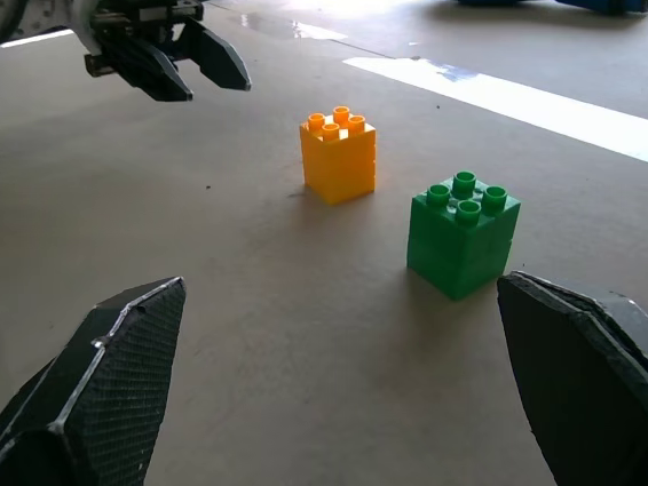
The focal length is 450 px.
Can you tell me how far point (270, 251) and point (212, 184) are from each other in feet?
0.257

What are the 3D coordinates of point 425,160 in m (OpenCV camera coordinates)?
(0.062, -0.051, 0.284)

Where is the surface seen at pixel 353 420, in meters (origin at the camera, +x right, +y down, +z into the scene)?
(0.010, 0.059, 0.152)

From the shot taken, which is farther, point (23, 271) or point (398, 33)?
point (398, 33)

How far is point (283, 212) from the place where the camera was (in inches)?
9.85

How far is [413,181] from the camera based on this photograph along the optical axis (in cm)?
26.6

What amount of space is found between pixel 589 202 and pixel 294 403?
0.606ft

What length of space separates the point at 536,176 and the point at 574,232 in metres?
0.052

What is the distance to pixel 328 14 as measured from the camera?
58.5 centimetres

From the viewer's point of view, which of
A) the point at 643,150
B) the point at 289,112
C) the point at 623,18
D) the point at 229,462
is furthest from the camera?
the point at 623,18

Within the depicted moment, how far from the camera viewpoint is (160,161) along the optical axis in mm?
302

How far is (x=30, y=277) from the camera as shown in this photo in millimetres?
216

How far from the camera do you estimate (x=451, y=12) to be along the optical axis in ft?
1.805

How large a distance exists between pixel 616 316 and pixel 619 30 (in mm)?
503

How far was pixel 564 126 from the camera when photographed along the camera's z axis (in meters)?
0.307

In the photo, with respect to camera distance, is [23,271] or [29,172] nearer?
[23,271]

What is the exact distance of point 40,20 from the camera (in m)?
0.310

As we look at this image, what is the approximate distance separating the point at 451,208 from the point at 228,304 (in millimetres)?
103

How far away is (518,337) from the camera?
0.303 ft

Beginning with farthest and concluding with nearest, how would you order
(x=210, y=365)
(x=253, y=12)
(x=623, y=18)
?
(x=253, y=12) > (x=623, y=18) > (x=210, y=365)

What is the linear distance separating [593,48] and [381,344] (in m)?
0.394

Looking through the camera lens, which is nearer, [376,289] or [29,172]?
[376,289]

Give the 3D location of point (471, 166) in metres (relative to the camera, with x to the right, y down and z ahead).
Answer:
(0.088, -0.046, 0.274)
